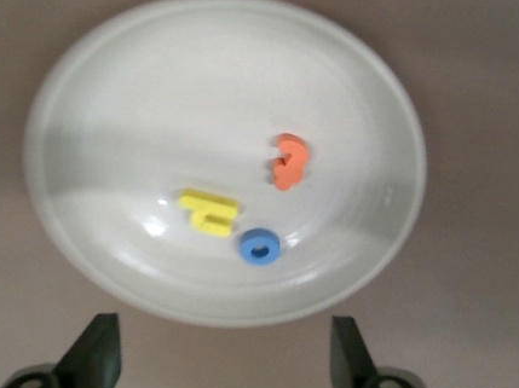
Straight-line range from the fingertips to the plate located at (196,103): 120 millimetres.
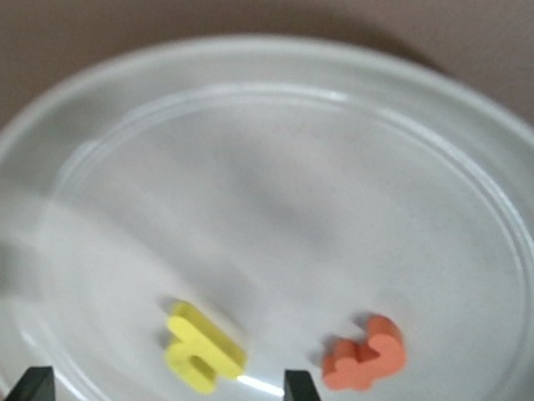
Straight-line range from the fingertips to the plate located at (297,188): 73 millimetres.
